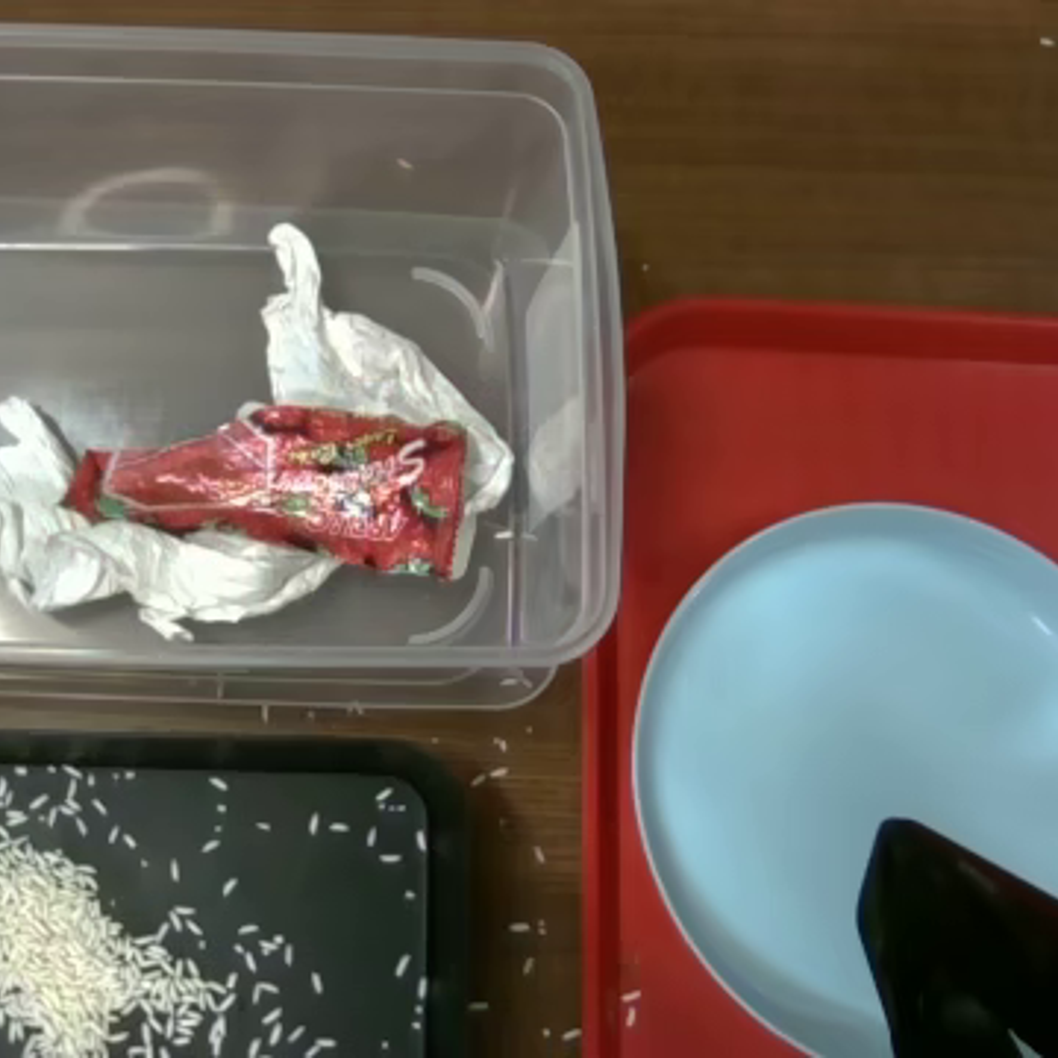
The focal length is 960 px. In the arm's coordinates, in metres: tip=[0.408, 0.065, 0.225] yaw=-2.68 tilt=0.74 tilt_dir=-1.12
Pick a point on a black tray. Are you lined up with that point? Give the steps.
Black tray: pixel (318, 891)
Where the gripper would land if lowered straight down: (396, 834)
Gap right in the image ≈ -0.026 m
Gap up in the image ≈ -0.018 m
Image right, in the arm's axes = (cos(yaw), sin(yaw)) = (cos(-2.68), sin(-2.68)) = (-0.895, -0.445)
Image up, in the arm's axes = (-sin(yaw), cos(yaw)) = (0.445, -0.895)
Move = gap right * image right + gap up * image up = -0.026 * (-0.895, -0.445) + (-0.018) * (0.445, -0.895) = (0.015, 0.028) m
Goal = tip + move = (0.408, 0.065) + (0.015, 0.028) = (0.423, 0.093) m
Length of the move = sqrt(0.015^2 + 0.028^2) = 0.032 m
Lined up (within 0.02 m)? 0.032 >= 0.02, so no
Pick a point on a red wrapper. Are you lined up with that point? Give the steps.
Red wrapper: pixel (336, 483)
Where the gripper would land if lowered straight down: (396, 834)
Gap right in the image ≈ -0.021 m
Gap up in the image ≈ 0.112 m
Image right, in the arm's axes = (cos(yaw), sin(yaw)) = (cos(-2.68), sin(-2.68)) = (-0.895, -0.445)
Image up, in the arm's axes = (-sin(yaw), cos(yaw)) = (0.445, -0.895)
Move = gap right * image right + gap up * image up = -0.021 * (-0.895, -0.445) + 0.112 * (0.445, -0.895) = (0.069, -0.091) m
Goal = tip + move = (0.408, 0.065) + (0.069, -0.091) = (0.477, -0.026) m
Length of the move = sqrt(0.069^2 + (-0.091)^2) = 0.114 m
Lined up (within 0.02 m)? 0.114 >= 0.02, so no
